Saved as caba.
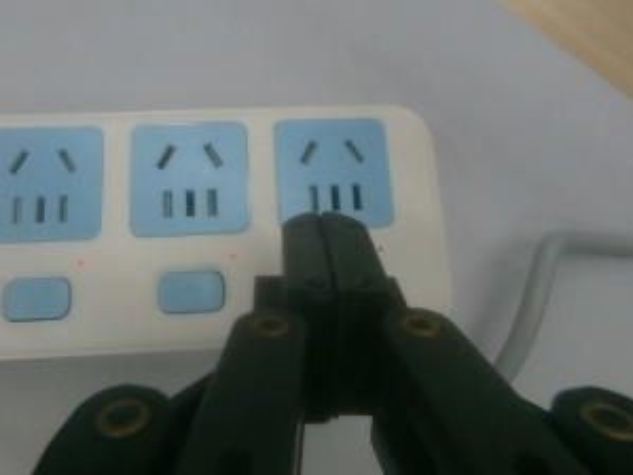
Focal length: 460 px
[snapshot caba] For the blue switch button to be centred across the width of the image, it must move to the right.
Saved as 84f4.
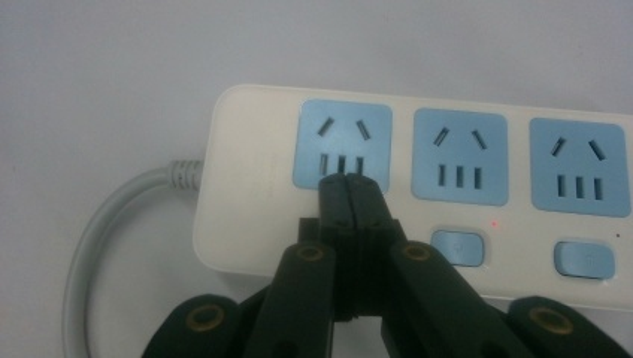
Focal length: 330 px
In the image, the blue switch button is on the right.
